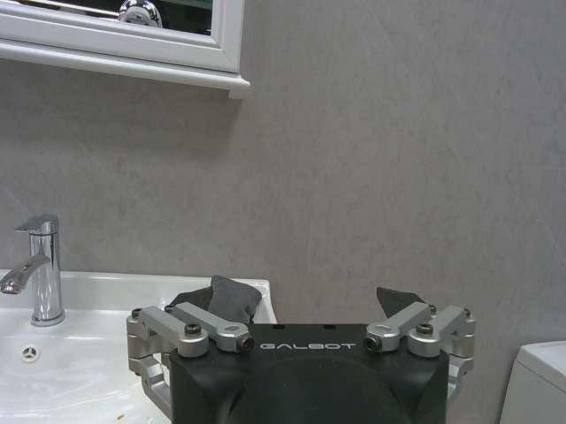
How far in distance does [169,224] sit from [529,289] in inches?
31.91

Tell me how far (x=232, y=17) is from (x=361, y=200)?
400 millimetres

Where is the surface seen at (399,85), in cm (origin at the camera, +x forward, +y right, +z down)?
(65.5, 23.1, -24.9)

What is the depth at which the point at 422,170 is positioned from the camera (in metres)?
0.69

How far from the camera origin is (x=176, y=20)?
20.95 inches

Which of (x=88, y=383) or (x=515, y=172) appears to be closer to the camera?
(x=88, y=383)

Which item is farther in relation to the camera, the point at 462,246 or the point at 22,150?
the point at 462,246

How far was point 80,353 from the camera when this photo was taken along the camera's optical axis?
21.18 inches

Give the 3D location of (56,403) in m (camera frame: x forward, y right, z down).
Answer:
(0.498, -0.326, 0.276)

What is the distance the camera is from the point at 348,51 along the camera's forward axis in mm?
629

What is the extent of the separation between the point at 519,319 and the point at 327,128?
0.64 metres

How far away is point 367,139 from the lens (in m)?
0.67

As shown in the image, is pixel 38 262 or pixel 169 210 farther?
pixel 169 210

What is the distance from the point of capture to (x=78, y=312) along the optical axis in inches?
23.83

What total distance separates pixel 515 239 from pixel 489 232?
6.8 centimetres

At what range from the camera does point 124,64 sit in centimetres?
48.6

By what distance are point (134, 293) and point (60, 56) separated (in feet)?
1.32

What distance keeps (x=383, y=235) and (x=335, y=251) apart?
0.11m

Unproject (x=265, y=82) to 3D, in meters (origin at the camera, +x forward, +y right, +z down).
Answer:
(0.622, -0.024, -0.241)

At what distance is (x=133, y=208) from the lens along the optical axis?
2.081 feet

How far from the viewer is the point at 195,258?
669 mm
